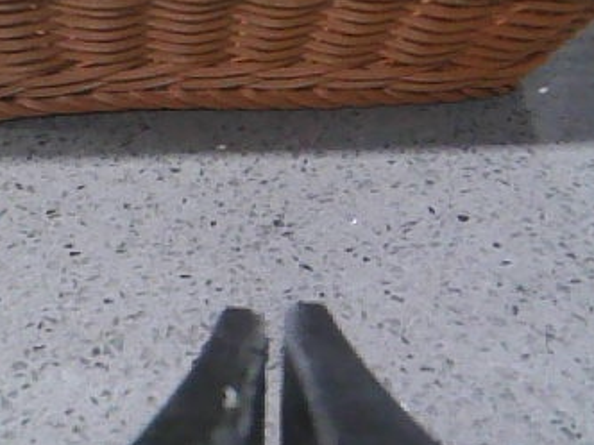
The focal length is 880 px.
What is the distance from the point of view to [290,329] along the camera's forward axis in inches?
4.14

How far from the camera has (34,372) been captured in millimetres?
173

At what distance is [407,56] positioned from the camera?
0.232m

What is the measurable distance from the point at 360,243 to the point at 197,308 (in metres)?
0.042

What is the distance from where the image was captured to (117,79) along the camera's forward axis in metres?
0.229

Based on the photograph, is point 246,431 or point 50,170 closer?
point 246,431

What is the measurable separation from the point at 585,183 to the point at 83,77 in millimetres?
132

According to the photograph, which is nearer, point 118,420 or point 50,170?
point 118,420

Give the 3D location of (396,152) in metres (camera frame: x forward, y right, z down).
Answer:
(0.235, 0.027, -0.019)

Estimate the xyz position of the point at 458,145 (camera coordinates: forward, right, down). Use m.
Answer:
(0.239, 0.044, -0.021)

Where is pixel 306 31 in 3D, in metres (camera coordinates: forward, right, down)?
(0.218, 0.002, -0.048)

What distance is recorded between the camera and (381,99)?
24.8cm

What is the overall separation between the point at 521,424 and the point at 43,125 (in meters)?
0.147

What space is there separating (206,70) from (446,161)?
0.068 meters

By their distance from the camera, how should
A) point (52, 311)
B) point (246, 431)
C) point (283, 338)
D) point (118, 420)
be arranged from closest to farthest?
point (246, 431), point (283, 338), point (118, 420), point (52, 311)

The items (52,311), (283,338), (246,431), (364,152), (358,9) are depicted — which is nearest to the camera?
(246,431)

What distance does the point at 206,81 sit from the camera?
0.235 m

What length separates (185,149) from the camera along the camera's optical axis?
23.4 centimetres

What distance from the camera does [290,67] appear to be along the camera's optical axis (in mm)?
232

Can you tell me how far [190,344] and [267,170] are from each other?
62mm

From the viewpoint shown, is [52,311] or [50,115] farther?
[50,115]

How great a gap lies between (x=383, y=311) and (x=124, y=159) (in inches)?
3.25

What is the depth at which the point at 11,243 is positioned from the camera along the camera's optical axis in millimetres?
201
